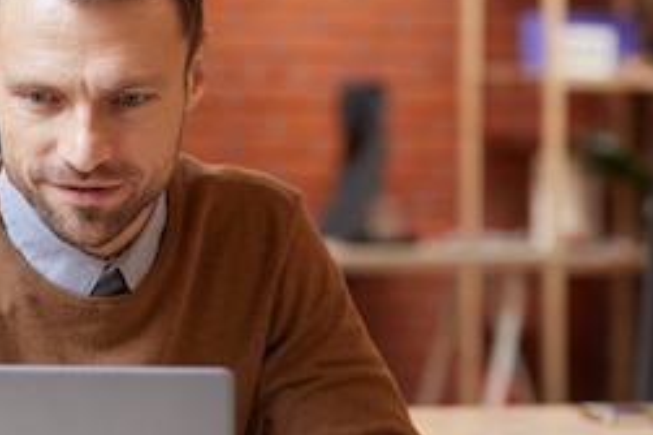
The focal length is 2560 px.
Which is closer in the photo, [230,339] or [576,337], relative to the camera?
[230,339]

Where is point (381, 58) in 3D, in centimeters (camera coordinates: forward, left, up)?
(757, -16, 47)

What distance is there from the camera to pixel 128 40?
6.06ft

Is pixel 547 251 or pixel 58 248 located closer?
pixel 58 248

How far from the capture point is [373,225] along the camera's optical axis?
7.10m

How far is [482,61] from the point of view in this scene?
300 inches

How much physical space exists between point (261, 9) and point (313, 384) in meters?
5.44

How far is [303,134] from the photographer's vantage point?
295 inches

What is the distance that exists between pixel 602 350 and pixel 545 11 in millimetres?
1187

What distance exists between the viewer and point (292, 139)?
24.5 feet

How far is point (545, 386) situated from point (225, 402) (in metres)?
5.99

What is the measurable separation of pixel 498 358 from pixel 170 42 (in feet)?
18.1

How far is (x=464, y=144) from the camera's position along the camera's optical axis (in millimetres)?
7449

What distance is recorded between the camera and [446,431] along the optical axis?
10.1ft

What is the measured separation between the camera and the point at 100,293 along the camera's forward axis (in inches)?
77.6

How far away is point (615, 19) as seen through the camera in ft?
23.3

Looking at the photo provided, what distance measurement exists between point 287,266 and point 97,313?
19 centimetres

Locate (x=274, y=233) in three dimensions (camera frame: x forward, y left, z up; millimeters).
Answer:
(2089, 42, -13)

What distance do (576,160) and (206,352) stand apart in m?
5.70

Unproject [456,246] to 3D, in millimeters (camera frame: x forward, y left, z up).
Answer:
(6878, -349, -77)

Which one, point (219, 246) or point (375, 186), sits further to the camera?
point (375, 186)
